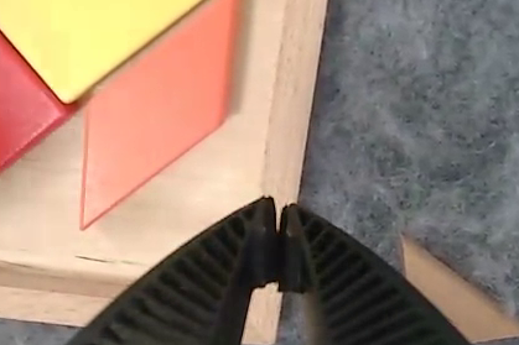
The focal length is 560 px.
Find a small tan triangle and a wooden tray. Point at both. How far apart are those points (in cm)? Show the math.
Small tan triangle: pixel (470, 308), depth ≈ 16.3 cm
Wooden tray: pixel (9, 257), depth ≈ 16.1 cm
Gap across the image ≈ 13.3 cm
Depth gap = 16.3 − 16.1 = 0.2 cm
Distance = √(gap across the image² + depth gap²) = √(13.3² + 0.2²) = 13.3 cm
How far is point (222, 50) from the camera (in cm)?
15.0
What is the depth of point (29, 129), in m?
0.151
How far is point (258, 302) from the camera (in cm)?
16.3
